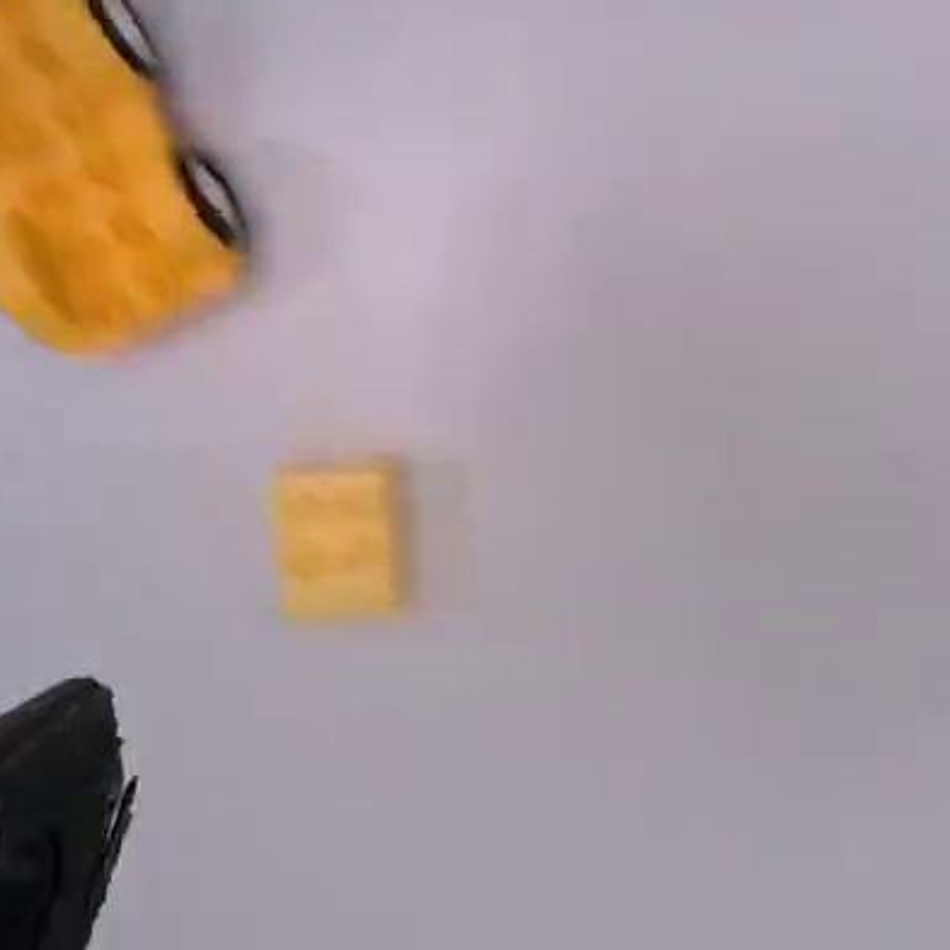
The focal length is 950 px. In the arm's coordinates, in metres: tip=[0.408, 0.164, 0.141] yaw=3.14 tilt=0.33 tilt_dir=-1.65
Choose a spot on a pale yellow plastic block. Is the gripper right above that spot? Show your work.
Pale yellow plastic block: pixel (338, 512)
Spot straight below the gripper: (562, 423)
Error right in the image ≈ -0.062 m
Error up in the image ≈ -0.020 m
Image right, in the arm's axes = (cos(yaw), sin(yaw)) = (cos(3.14), sin(3.14)) = (-1.000, 0.002)
Image up, in the arm's axes = (-sin(yaw), cos(yaw)) = (-0.002, -1.000)
Move = error right × image right + error up × image up = -0.062 × (-1.000, 0.002) + (-0.020) × (-0.002, -1.000) = (0.062, 0.020) m
Goal = tip + move = (0.408, 0.164) + (0.062, 0.020) = (0.470, 0.184) m
Length of the move = √(0.062² + 0.020²) = 0.065 m
Lined up (within 0.02 m)? 0.065 ≥ 0.02, so no
